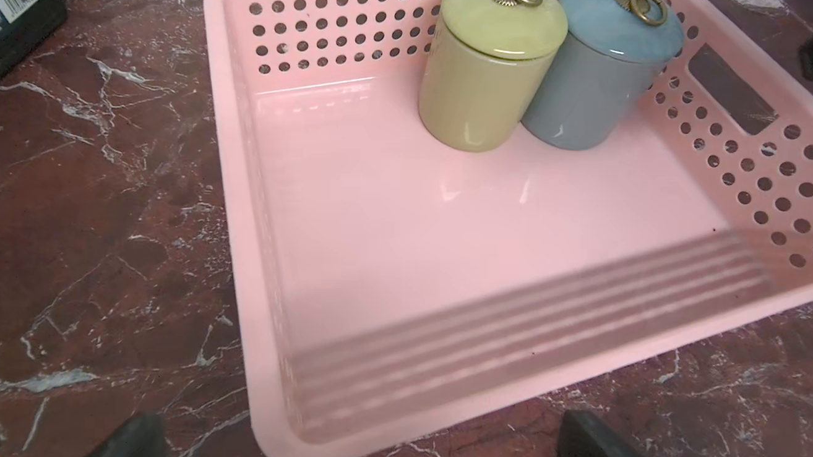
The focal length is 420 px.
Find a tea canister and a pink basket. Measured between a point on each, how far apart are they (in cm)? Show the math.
Tea canister: pixel (503, 23), depth ≈ 24.4 cm
Pink basket: pixel (449, 281), depth ≈ 25.8 cm
Gap across the image ≈ 14.7 cm
Depth gap = 25.8 - 24.4 = 1.4 cm
Distance = sqrt(gap across the image^2 + depth gap^2) = sqrt(14.7^2 + 1.4^2) = 14.8 cm
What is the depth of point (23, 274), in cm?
24.3
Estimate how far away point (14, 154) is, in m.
0.286
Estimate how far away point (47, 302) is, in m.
0.236
